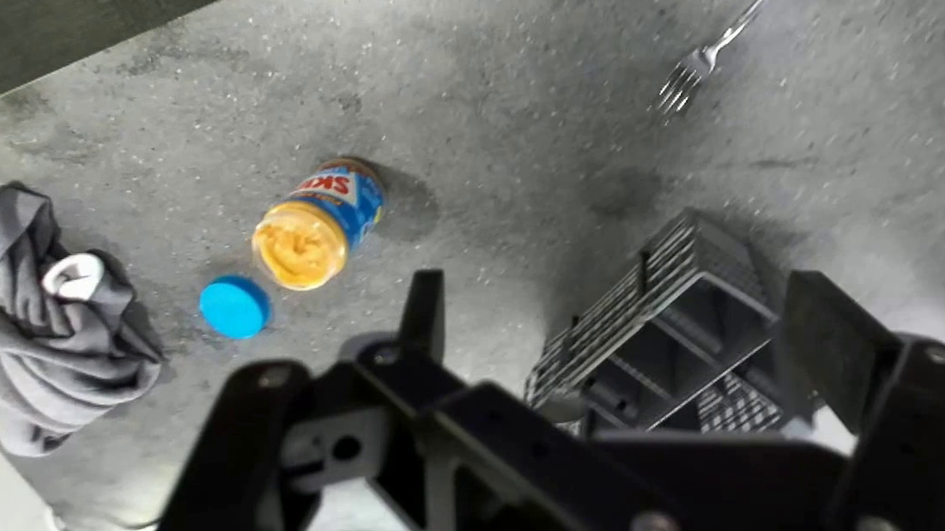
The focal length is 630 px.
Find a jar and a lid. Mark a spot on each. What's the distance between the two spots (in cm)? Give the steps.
Jar: at (329, 214), depth ≈ 49.9 cm
Lid: at (234, 307), depth ≈ 66.6 cm
Offset across the image ≈ 17.3 cm
Depth offset = 66.6 - 49.9 = 16.7 cm
Total distance = √(offset across the image² + depth offset²) = √(17.3² + 16.7²) = 24.0 cm
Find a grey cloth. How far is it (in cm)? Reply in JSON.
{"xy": [34, 324], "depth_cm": 65.8}
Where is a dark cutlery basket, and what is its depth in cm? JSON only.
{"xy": [668, 324], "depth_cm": 50.8}
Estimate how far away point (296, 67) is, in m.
0.553
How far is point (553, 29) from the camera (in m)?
0.507
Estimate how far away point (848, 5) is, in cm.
46.2
